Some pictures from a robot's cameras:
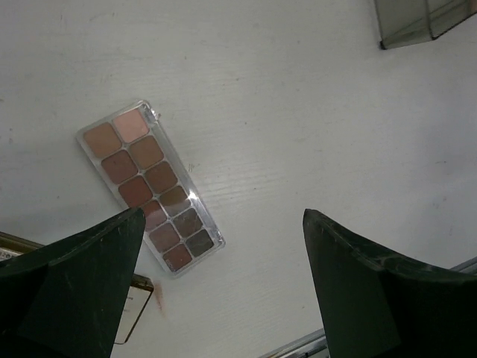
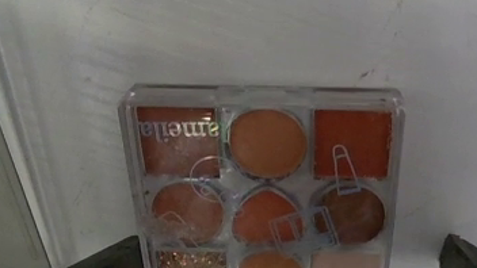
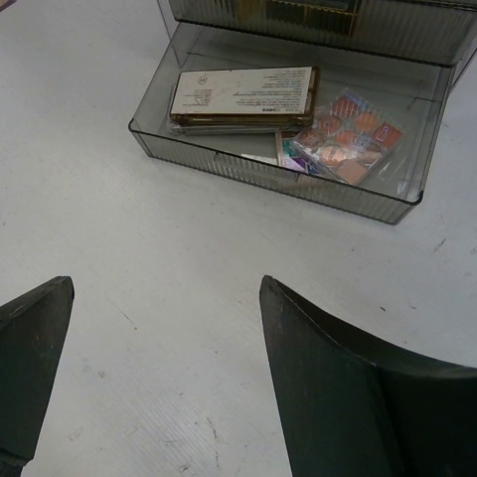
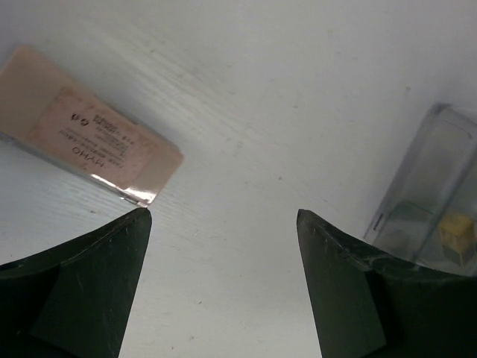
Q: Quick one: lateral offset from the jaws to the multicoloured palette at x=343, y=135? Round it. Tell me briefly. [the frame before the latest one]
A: 0.14 metres to the right or so.
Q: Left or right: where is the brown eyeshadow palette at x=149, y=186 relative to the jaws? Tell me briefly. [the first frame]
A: The brown eyeshadow palette at x=149, y=186? left.
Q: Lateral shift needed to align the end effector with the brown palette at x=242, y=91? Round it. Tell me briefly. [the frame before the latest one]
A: 0.06 metres to the right.
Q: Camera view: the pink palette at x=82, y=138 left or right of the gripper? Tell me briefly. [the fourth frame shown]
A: Left, that's it.
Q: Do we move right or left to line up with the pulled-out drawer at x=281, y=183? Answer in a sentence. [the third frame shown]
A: Pretty sure it's right.
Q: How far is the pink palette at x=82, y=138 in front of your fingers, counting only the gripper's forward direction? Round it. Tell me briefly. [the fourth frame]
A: Around 0.04 metres to go.
